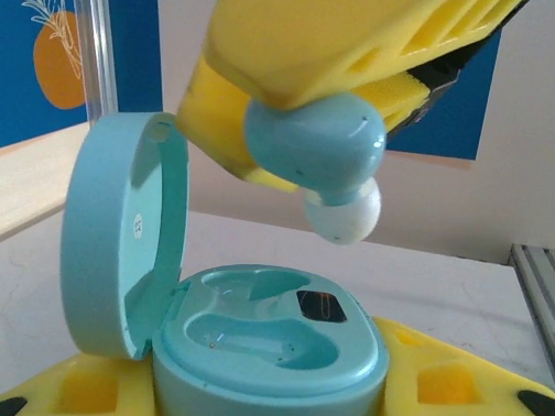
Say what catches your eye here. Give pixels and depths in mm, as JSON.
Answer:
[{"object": "mint earbud", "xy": [316, 144], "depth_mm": 57}, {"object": "mint-blue charging case", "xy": [268, 363], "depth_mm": 62}]

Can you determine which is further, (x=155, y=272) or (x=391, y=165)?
(x=391, y=165)

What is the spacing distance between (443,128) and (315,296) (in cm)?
62.1

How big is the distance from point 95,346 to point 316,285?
0.048 meters

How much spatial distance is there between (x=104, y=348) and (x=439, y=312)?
0.510 metres

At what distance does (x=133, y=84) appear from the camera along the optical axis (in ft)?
2.535

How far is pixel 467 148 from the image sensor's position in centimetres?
64.7

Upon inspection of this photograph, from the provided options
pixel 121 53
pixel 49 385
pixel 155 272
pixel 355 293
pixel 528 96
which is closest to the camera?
pixel 49 385

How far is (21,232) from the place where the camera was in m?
0.644

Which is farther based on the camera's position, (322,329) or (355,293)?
(355,293)

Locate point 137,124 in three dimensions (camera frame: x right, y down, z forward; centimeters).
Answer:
(-2.0, -1.2, 6.1)

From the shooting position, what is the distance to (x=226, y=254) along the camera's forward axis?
0.615 metres

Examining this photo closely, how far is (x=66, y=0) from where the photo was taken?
2.261 ft

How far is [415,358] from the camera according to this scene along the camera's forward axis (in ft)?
0.239

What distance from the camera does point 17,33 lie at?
61.1 centimetres

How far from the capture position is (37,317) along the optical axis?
0.470 meters

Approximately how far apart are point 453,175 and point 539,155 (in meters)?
0.117

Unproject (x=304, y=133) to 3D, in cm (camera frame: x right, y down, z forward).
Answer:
(0.4, -1.0, 5.7)
